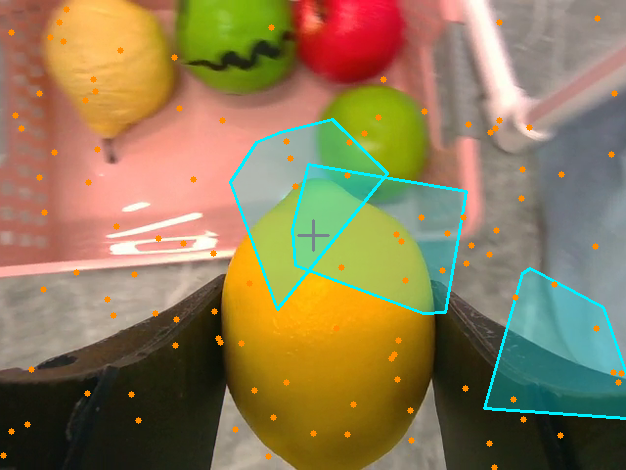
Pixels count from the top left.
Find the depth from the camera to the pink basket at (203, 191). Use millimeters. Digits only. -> 326
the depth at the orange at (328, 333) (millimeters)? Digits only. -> 103
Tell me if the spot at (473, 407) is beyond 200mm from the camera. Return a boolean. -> False
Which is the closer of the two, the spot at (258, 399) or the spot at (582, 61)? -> spot at (258, 399)
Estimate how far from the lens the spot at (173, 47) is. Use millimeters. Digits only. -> 321
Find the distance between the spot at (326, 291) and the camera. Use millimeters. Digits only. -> 105
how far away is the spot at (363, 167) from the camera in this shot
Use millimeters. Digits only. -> 271
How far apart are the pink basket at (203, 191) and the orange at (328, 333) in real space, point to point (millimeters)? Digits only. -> 246
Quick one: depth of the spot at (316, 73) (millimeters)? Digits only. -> 314
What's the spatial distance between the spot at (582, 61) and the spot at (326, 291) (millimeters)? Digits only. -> 402
